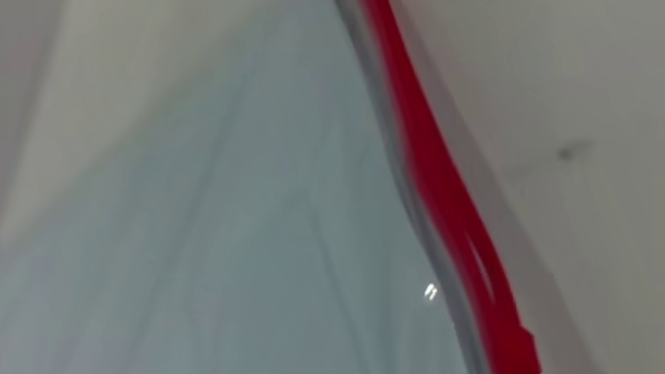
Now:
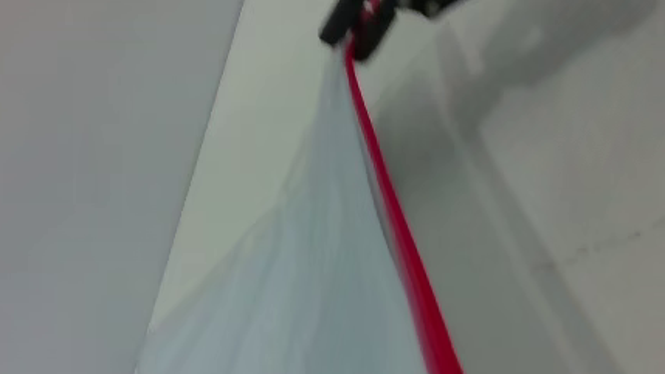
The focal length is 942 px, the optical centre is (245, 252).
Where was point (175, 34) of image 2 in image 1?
out of view
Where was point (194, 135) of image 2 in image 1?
[47, 35]
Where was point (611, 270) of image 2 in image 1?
[499, 208]
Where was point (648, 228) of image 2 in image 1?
[539, 165]
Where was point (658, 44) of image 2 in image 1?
out of view
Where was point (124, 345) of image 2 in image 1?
out of view
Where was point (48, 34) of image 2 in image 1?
out of view
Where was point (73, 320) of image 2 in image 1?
out of view
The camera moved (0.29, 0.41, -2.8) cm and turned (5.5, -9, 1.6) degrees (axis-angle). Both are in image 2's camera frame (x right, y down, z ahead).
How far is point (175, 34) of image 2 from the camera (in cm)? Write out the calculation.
In image 1: out of view, so can't triangulate
Estimated depth ≈ 54.6 cm
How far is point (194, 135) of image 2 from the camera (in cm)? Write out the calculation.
In image 1: (47, 35)
Lens distortion: small
Without the rotation = (47, 35) rotated by (-5.5, 9, -1.6) degrees = (195, 135)
Shift in x = 195 − 194 = 1 px, too small to triangulate
Estimated depth ≈ 53.6 cm
